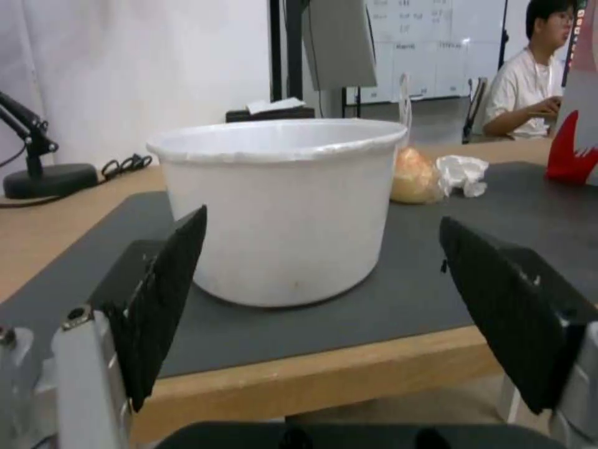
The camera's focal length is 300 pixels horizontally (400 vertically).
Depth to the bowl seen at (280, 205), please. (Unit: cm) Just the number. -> 19.1
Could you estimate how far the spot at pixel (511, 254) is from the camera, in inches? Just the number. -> 3.5
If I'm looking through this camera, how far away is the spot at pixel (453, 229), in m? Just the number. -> 0.115
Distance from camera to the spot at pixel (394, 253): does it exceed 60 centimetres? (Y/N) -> N
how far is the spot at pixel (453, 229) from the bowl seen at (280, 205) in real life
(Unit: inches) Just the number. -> 4.1
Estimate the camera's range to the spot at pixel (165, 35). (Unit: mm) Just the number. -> 736
